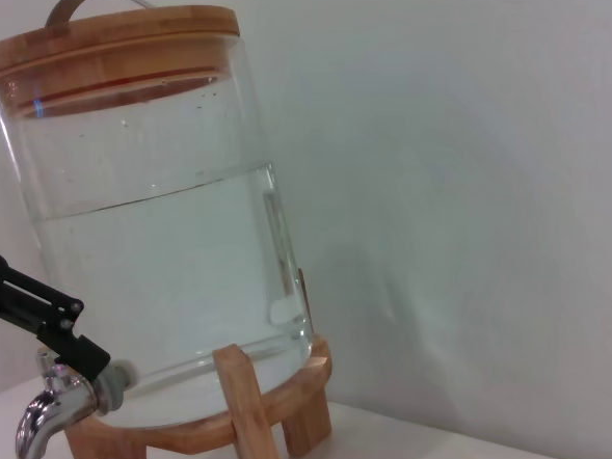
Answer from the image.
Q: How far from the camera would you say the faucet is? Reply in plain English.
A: Depth: 34.4 cm.
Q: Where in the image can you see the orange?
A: I don't see an orange.
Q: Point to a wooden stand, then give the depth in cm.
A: <244, 410>, 32.7 cm
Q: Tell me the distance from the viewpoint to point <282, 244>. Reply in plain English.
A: Close to 38.7 cm.
